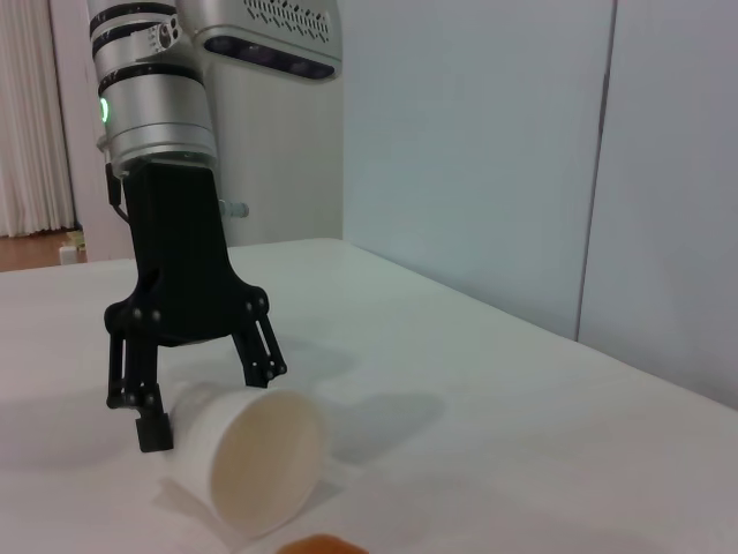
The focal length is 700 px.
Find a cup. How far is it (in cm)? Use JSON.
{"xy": [249, 456], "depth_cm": 33.6}
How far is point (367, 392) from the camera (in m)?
0.501
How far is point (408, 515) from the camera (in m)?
0.367
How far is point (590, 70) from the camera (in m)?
0.530
